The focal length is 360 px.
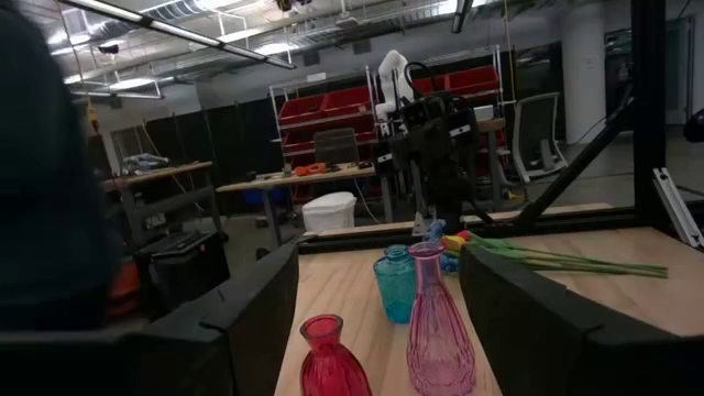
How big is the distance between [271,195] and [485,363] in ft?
10.29

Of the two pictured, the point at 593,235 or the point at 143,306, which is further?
the point at 143,306

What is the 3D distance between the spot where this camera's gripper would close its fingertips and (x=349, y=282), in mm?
550

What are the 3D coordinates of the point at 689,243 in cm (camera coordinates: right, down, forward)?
(53.6, 6.8, 56.4)

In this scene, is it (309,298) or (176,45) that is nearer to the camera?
(309,298)

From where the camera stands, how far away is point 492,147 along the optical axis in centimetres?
245.8

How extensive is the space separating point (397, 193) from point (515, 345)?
10.456 ft

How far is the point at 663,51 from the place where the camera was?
589mm

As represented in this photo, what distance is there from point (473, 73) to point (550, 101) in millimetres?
1039

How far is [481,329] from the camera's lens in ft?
0.31

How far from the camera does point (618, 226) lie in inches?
26.51

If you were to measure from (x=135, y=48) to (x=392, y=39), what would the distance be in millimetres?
3422

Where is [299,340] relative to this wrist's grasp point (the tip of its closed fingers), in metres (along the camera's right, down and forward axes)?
(-0.085, 0.173, 0.379)

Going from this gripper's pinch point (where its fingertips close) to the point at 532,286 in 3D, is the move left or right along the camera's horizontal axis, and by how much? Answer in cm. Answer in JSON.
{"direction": "right", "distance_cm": 2.8}

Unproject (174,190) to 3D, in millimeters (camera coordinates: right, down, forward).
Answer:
(-1850, -105, 3644)

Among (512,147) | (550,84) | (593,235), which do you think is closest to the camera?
(593,235)

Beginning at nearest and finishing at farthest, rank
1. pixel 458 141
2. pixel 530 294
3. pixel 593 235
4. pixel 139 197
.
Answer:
pixel 530 294
pixel 458 141
pixel 593 235
pixel 139 197

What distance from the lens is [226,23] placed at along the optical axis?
451.9 cm

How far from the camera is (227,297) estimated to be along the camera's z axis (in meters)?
0.07

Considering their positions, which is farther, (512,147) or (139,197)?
(139,197)

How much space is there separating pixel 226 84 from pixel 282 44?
3.328 feet

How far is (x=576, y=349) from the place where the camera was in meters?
0.06

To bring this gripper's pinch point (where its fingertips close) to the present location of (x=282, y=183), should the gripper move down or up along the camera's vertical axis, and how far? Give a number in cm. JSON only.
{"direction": "up", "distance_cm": 16.8}

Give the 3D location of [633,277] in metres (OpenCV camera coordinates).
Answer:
(0.397, 0.109, 0.501)

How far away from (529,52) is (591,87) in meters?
0.84

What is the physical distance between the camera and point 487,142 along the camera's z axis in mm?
2586

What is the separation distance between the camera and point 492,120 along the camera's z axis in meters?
2.42
